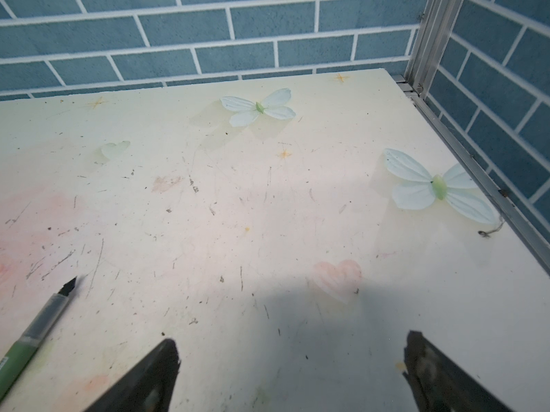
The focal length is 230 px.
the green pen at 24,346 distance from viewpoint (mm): 154
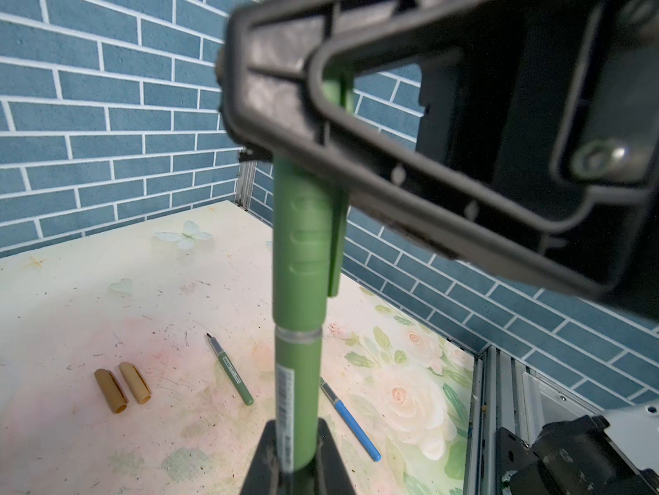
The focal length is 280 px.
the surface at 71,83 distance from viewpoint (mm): 374
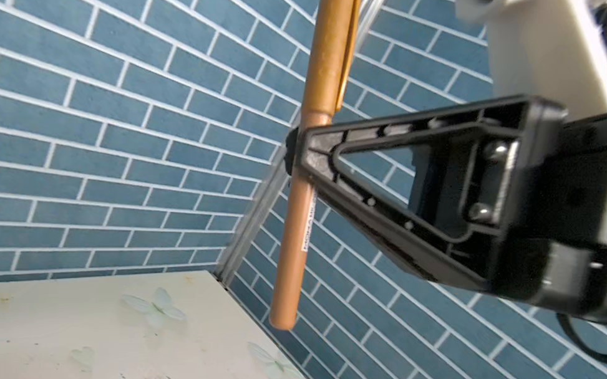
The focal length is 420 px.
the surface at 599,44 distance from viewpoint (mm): 186
